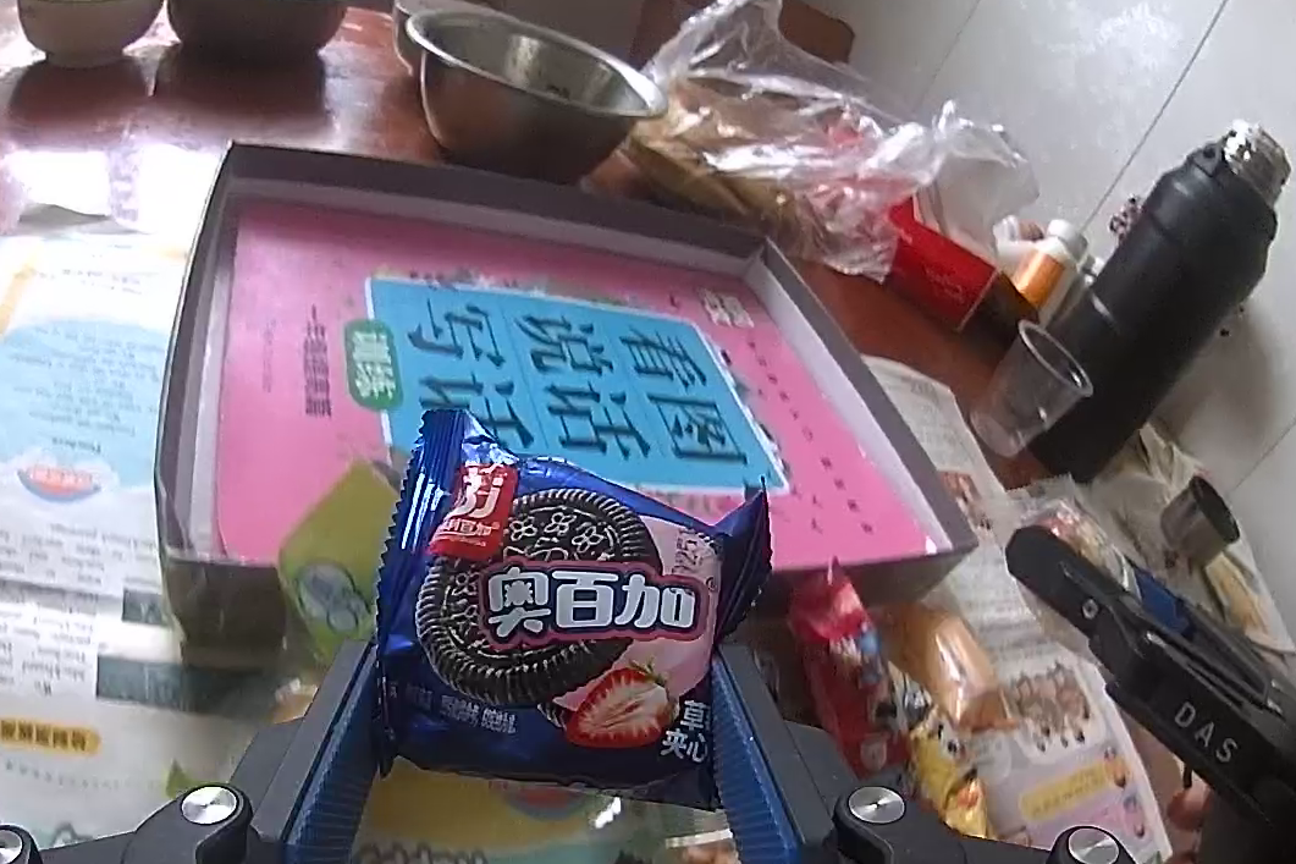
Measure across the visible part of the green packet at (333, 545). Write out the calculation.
Physical size ≈ 4.4 cm
Edge pixels: (311, 654), (349, 469)
Size in the image = √((349 - 311)² + (654 - 469)²) = 189 px
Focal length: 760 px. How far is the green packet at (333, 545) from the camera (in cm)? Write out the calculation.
Distance = focal length · physical size / size in the image = 760 · 4.4 / 189 = 17.7 cm
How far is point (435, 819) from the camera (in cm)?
18.0
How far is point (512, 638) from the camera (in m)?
0.106
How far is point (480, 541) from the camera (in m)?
0.110
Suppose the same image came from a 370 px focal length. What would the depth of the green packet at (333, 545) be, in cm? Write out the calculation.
Distance = focal length · physical size / size in the image = 370 · 4.4 / 189 = 8.6 cm
